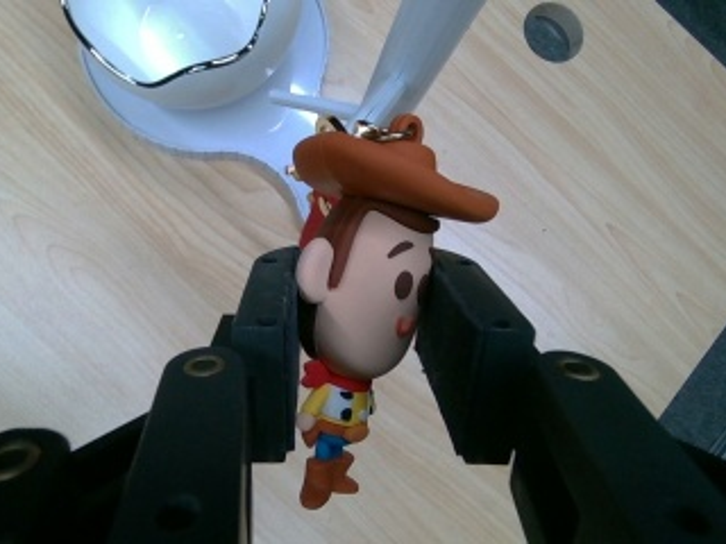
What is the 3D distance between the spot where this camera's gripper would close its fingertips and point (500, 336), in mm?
42

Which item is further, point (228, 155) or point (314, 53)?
point (314, 53)

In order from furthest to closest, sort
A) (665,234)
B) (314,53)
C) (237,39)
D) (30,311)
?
(665,234) → (314,53) → (237,39) → (30,311)

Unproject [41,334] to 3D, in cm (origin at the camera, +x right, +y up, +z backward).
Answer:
(-20.8, -4.1, -30.2)

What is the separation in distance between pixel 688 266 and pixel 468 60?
0.233 meters

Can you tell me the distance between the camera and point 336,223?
0.095 meters

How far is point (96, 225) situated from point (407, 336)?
0.953 feet

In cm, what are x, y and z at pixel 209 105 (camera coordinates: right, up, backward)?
(-9.3, 10.1, -29.1)

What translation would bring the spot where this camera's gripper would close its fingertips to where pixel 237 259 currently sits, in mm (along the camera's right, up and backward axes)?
(-86, 15, -219)

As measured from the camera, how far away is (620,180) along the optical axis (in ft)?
1.303

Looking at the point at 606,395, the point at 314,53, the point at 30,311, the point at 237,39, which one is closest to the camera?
the point at 606,395

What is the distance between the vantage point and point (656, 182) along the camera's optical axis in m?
0.403

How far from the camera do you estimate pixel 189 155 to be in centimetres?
32.6

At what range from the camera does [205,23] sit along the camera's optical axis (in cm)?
32.8

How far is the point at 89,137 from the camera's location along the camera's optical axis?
0.320 meters

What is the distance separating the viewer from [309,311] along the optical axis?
95 millimetres

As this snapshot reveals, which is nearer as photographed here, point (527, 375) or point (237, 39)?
point (527, 375)

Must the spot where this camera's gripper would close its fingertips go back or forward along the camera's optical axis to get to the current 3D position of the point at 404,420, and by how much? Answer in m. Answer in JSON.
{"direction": "forward", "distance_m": 0.232}

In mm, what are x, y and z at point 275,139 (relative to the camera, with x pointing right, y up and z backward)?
(-60, 90, -330)

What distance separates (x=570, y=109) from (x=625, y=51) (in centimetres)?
7.3

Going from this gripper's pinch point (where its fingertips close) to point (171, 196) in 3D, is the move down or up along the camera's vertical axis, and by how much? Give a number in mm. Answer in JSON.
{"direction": "up", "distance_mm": 58}

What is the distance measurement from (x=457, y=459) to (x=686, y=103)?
33.6cm

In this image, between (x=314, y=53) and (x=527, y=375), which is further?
(x=314, y=53)

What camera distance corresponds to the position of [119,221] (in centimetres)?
31.8

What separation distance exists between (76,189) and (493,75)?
0.314 meters

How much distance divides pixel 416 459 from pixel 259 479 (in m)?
0.107

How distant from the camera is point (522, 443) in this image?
3.02 inches
